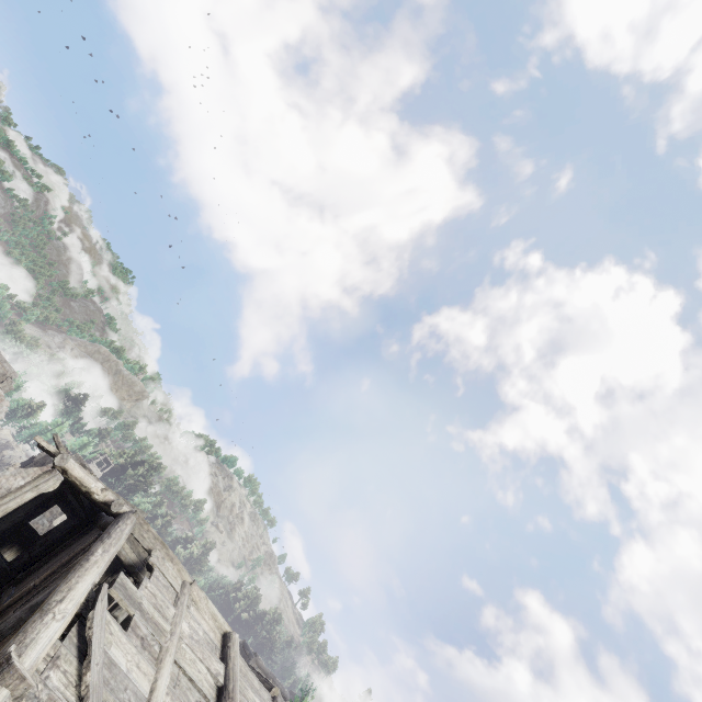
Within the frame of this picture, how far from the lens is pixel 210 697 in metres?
8.00

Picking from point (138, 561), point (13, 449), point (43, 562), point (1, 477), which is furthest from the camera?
point (13, 449)

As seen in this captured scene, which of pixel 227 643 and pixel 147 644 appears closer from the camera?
pixel 147 644

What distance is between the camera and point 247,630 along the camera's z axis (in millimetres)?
70875

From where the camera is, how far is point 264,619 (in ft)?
239

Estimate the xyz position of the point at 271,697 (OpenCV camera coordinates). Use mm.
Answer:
(-2377, 10345, 10492)

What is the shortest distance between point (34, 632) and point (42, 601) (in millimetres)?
1635

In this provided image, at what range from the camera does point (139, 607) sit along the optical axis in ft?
25.7

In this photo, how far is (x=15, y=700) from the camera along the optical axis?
14.9 feet

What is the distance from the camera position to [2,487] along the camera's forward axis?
2959cm

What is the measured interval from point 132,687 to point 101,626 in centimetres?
123

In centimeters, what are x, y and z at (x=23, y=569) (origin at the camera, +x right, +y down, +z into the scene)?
(-1057, 706, 1133)

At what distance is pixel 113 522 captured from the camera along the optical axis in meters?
9.17

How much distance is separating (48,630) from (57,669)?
0.57m

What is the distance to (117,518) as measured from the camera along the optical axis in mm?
9422

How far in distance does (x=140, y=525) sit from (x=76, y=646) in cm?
407

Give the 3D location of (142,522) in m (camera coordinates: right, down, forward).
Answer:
(-5.83, 4.79, 9.79)

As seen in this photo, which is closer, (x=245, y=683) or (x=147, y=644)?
(x=147, y=644)

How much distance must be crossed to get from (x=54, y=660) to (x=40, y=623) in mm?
592

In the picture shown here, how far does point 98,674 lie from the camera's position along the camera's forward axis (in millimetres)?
5777

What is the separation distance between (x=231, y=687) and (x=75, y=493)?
8632 mm

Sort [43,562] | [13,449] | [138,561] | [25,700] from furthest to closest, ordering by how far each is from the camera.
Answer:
[13,449] → [138,561] → [43,562] → [25,700]
